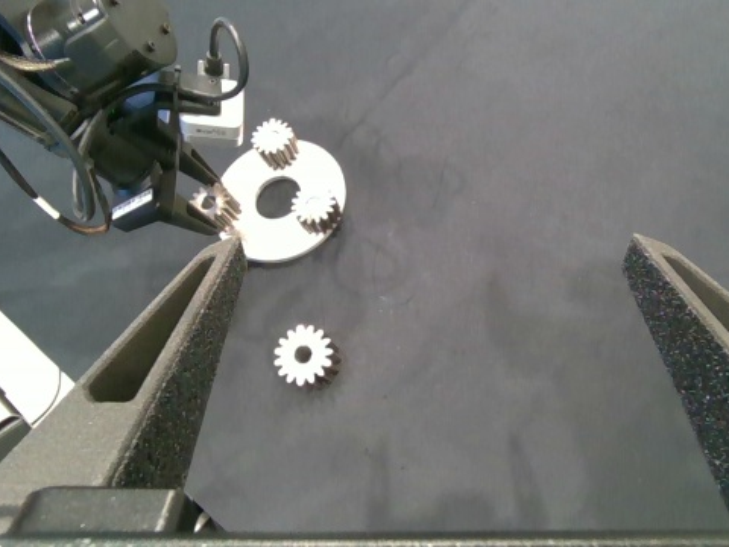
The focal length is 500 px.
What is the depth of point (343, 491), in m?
0.394
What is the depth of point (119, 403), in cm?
7.6
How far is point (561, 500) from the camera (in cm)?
37.1
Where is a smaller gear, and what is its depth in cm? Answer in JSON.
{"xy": [272, 137], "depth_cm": 49.4}
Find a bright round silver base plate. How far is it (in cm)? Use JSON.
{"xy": [277, 240], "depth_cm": 47.6}
